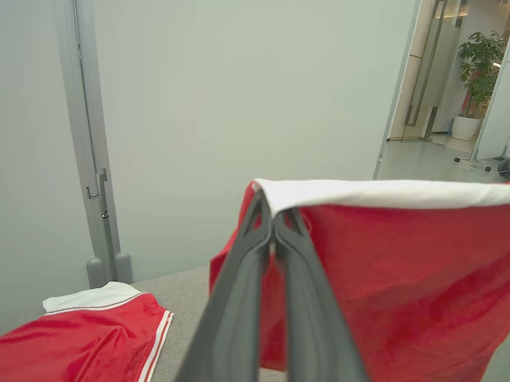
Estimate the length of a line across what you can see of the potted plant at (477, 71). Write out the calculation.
Real size ~ 158.1 cm
Endpoints: (466, 139), (484, 35)
Size in the image = sqrt((484 - 466)**2 + (139 - 35)**2) = 106 px
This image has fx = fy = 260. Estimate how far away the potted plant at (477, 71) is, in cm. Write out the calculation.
Distance from the camera = focal length * real size / size in the image = 260 * 158.1 / 106 = 387.8 cm
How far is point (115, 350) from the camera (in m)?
0.303
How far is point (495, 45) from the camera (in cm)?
362.6
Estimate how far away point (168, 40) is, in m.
0.578
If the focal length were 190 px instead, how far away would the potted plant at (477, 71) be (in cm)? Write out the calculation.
Distance from the camera = focal length * real size / size in the image = 190 * 158.1 / 106 = 283.4 cm
